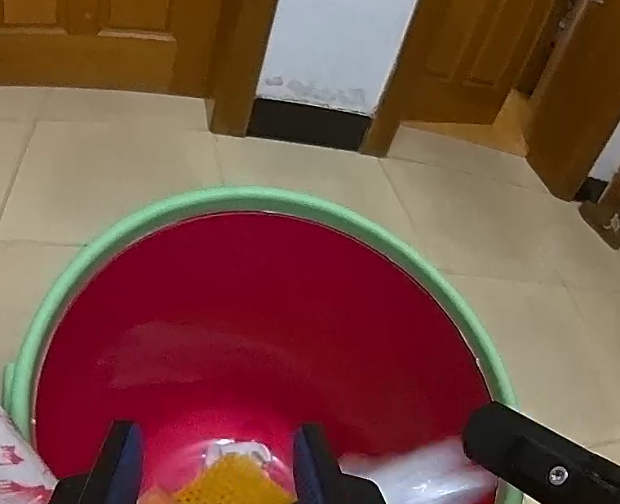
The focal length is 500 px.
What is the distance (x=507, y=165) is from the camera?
1.865 meters

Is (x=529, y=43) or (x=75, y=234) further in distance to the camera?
(x=529, y=43)

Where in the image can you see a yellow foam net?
(232, 501)

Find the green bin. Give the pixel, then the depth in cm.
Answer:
(152, 216), 25.7 cm

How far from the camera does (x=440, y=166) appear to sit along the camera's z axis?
1.631 meters

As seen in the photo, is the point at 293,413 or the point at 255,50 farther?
the point at 255,50

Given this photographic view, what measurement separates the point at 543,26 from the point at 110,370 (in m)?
2.215

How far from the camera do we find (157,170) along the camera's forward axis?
1167 mm

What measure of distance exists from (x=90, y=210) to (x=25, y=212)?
0.475 feet

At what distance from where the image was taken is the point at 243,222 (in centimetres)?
28.8

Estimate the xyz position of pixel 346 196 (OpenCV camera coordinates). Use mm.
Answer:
(97, -144, 1320)

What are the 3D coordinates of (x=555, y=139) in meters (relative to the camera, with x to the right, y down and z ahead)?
(1.026, -0.478, 1.872)

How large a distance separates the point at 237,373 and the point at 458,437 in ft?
0.579

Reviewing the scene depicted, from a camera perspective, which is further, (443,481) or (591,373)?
(591,373)

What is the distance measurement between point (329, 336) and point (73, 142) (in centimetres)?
107.8

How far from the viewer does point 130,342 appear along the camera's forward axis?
283 mm

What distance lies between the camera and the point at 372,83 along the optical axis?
1.359 m

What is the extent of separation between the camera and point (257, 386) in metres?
0.384

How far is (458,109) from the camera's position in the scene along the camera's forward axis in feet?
6.219
